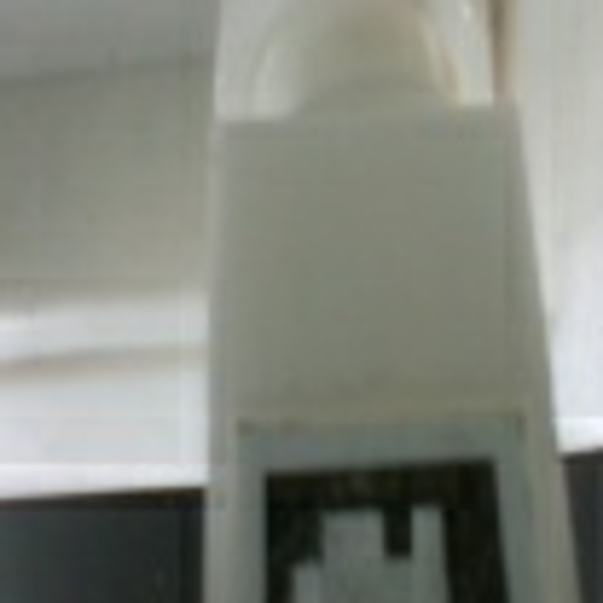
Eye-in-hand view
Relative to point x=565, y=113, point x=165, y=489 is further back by 112mm.
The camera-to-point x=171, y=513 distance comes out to 224mm.
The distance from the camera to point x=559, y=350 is 131mm.
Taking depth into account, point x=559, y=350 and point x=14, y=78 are 88mm apart.
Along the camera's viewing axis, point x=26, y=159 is 145mm out.
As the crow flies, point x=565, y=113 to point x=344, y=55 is 28mm.
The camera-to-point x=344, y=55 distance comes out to 98mm.
